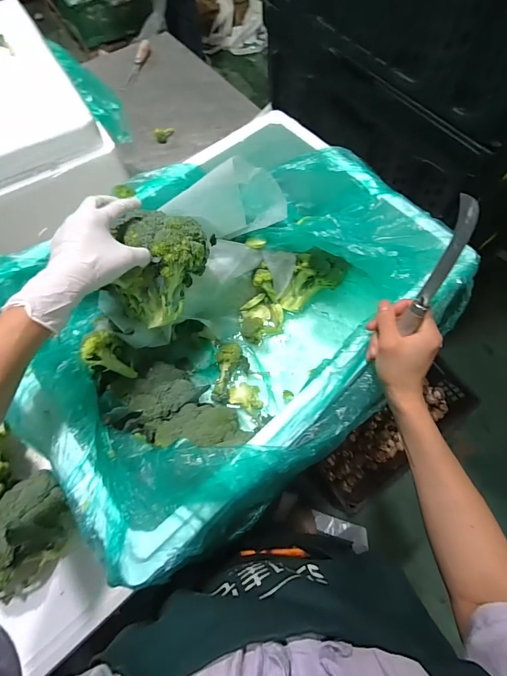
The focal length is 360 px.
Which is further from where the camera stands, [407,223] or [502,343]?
[502,343]

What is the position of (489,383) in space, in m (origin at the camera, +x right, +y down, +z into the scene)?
(0.892, 0.163, 1.301)

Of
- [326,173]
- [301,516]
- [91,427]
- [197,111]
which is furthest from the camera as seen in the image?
[301,516]

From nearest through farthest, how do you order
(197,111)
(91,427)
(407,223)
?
(91,427) → (407,223) → (197,111)

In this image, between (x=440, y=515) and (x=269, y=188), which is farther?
(x=269, y=188)

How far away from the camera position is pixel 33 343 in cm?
33.8

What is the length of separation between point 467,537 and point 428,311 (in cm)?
22.5

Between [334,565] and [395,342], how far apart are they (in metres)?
0.274

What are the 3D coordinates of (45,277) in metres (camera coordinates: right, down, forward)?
(-0.206, -0.063, 0.365)

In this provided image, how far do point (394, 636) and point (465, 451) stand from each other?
119.3 cm

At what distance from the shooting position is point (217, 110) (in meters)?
0.952

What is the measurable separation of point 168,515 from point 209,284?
332mm

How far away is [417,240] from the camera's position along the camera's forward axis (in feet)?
1.548

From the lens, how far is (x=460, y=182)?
575mm

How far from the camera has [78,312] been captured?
539mm

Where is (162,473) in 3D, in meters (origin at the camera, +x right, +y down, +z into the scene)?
(-0.084, 0.125, 0.355)

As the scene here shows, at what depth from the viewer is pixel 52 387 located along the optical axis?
0.435 m

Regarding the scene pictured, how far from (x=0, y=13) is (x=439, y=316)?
0.903 meters

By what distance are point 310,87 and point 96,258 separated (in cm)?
63.8

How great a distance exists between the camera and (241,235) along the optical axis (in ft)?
1.993

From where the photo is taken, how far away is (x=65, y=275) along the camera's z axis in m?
0.358

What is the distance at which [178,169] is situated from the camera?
53.5cm

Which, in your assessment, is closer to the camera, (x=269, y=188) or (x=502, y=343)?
(x=269, y=188)
